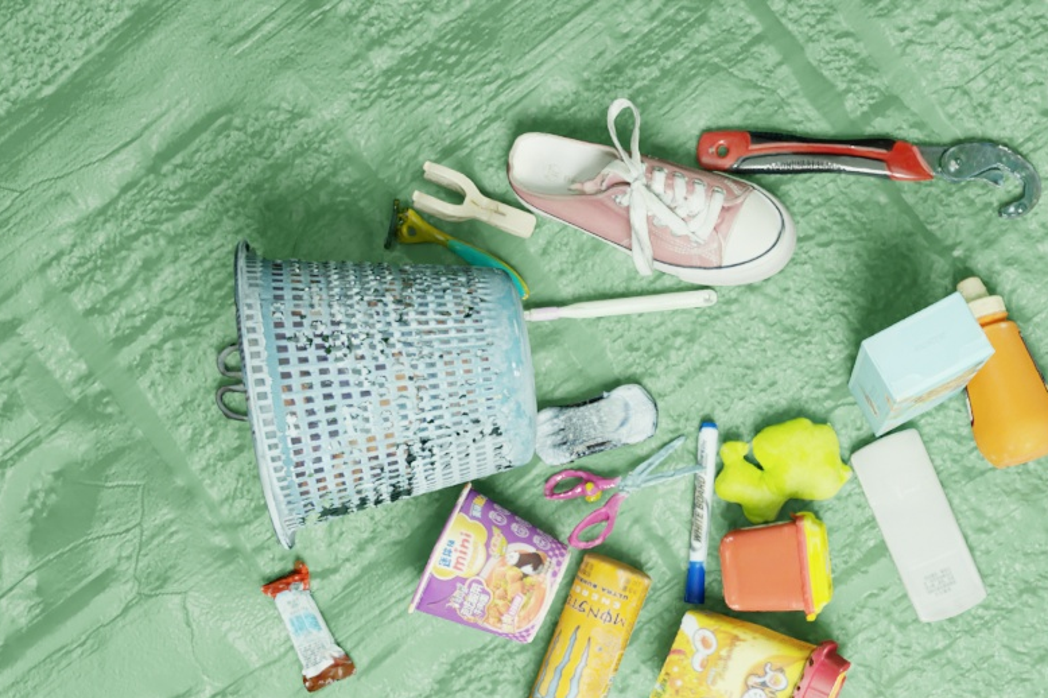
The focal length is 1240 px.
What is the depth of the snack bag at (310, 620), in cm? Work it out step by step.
Edge pixels: (285, 573), (333, 682)
True size across the view ≈ 9.7 cm
Size in pixels = sqrt((333 - 285)^2 + (682 - 573)^2) = 119 px
Distance = focal length * true size / size in pixels = 1240 * 9.7 / 119 = 101.1 cm
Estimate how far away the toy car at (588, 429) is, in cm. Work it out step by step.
Edge pixels: (535, 441), (657, 407)
True size across the view ≈ 10.2 cm
Size in pixels = sqrt((657 - 535)^2 + (441 - 407)^2) = 127 px
Distance = focal length * true size / size in pixels = 1240 * 10.2 / 127 = 99.6 cm
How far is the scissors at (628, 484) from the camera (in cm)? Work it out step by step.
Edge pixels: (571, 532), (704, 467)
True size across the view ≈ 11.7 cm
Size in pixels = sqrt((704 - 571)^2 + (532 - 467)^2) = 148 px
Distance = focal length * true size / size in pixels = 1240 * 11.7 / 148 = 98.0 cm
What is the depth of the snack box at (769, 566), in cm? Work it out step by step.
Edge pixels: (720, 566), (830, 566)
True size across the view ≈ 8.5 cm
Size in pixels = 830 - 720 = 110 px
Distance = focal length * true size / size in pixels = 1240 * 8.5 / 110 = 95.8 cm
